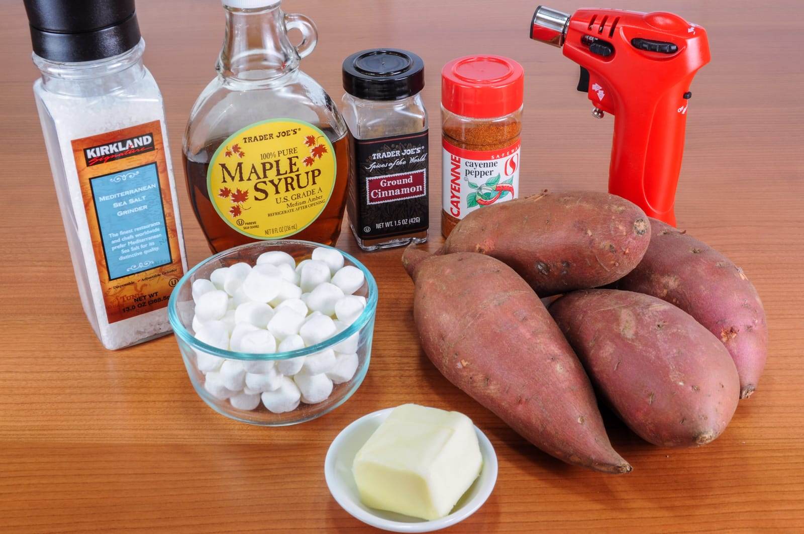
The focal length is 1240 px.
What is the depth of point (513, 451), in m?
0.705
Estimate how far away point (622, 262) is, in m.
0.734
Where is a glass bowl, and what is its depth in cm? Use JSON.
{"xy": [336, 341], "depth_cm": 69.7}
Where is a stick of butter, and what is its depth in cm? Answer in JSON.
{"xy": [418, 462], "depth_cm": 63.3}
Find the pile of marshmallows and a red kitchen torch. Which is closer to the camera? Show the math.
Pile of marshmallows: at (277, 326), depth: about 71.0 cm
Red kitchen torch: at (633, 91), depth: about 84.0 cm
Depths: 71.0 < 84.0
Closer to the camera: pile of marshmallows
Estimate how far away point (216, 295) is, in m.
0.735
